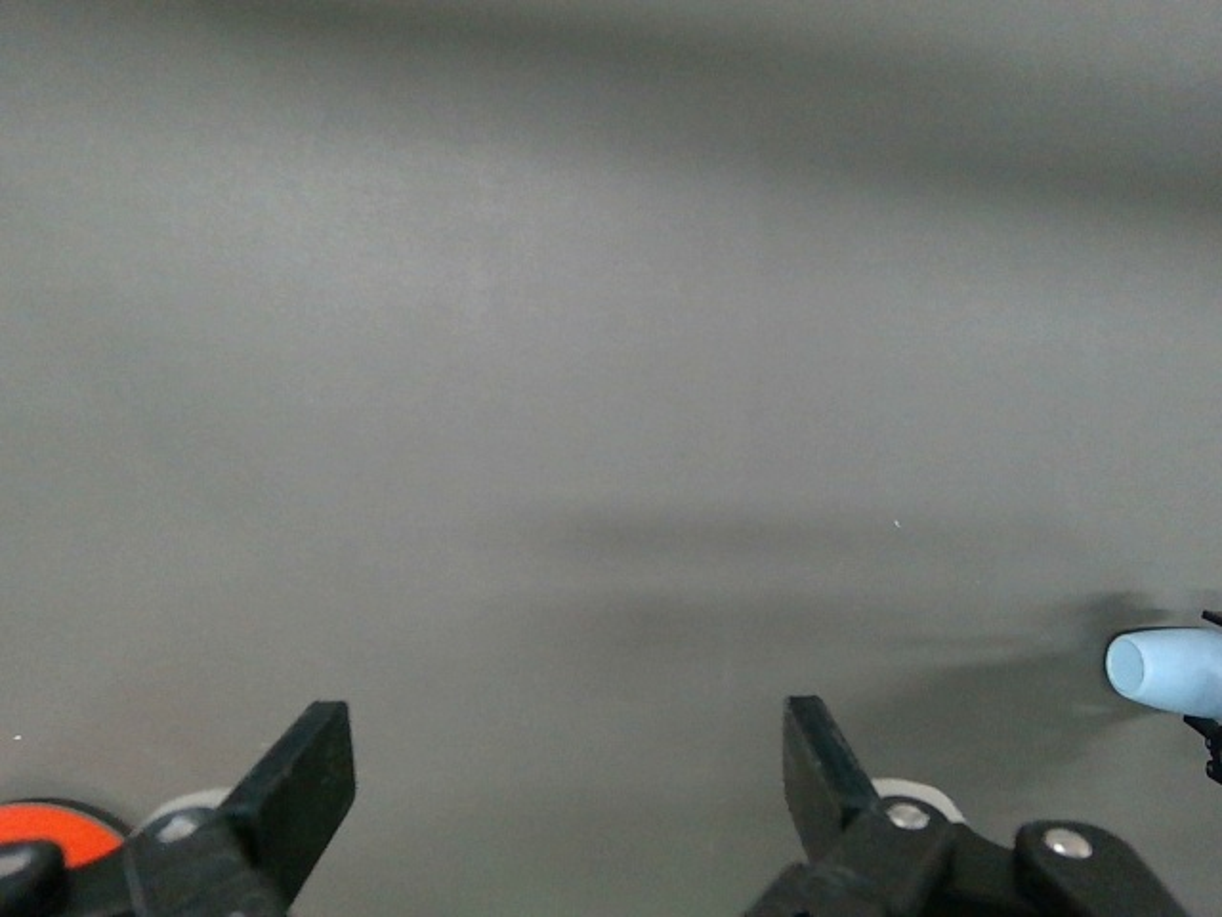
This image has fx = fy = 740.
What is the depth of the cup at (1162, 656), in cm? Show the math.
Real size ~ 6.9 cm
Edges: (1162, 627), (1162, 709)
Size in pixels = 709 - 627 = 82 px
Depth = focal length * real size / size in pixels = 740 * 6.9 / 82 = 62.3 cm
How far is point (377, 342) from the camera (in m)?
0.552
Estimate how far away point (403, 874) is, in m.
0.624
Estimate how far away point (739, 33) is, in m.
0.541
